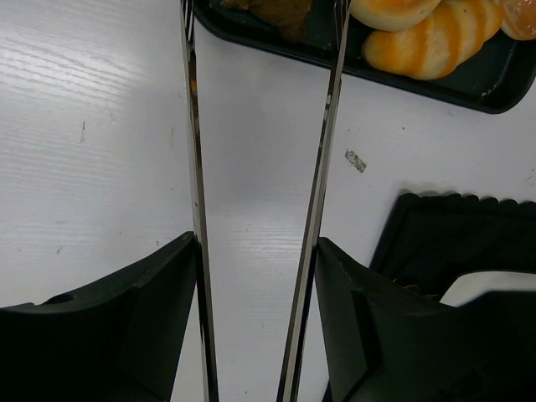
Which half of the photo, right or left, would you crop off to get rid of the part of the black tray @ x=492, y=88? Right
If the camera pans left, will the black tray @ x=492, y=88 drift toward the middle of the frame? No
